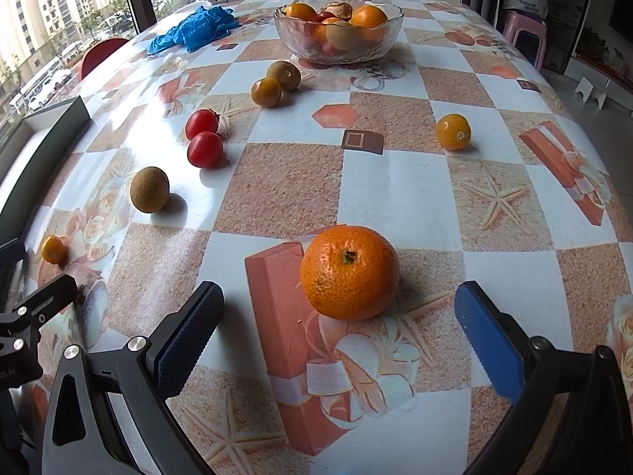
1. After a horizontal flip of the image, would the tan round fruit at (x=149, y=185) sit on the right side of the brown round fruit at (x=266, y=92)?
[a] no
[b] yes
b
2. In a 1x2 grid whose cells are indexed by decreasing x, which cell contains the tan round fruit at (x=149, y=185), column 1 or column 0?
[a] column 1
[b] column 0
a
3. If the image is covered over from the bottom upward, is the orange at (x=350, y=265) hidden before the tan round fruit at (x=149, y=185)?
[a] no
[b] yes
b
